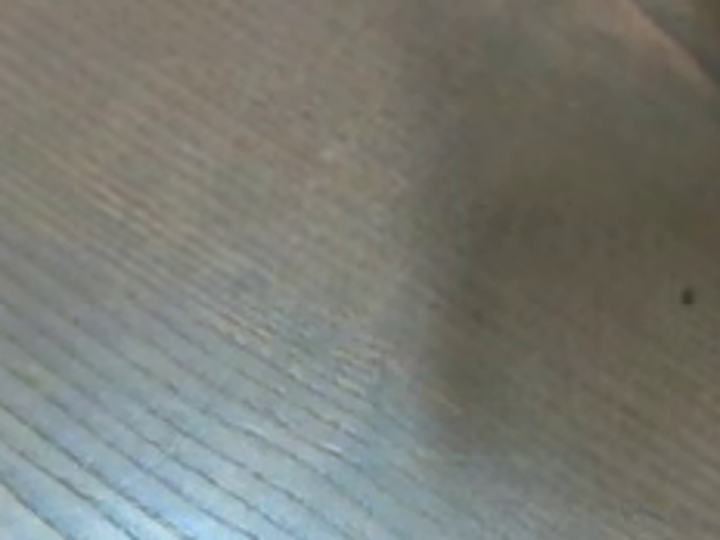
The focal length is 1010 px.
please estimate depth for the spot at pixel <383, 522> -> Maybe 24.1 centimetres.
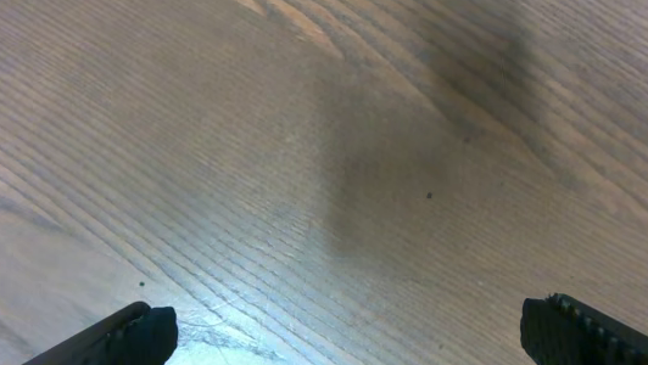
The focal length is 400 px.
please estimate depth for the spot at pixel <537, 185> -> Maybe 24.7 centimetres.
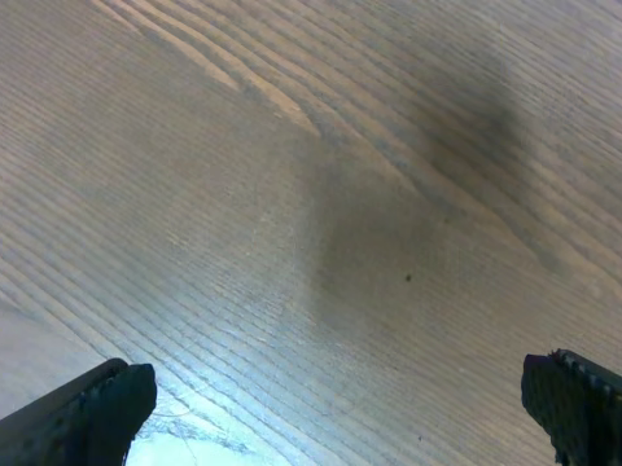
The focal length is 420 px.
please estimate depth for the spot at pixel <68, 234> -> Maybe 25.7 centimetres.
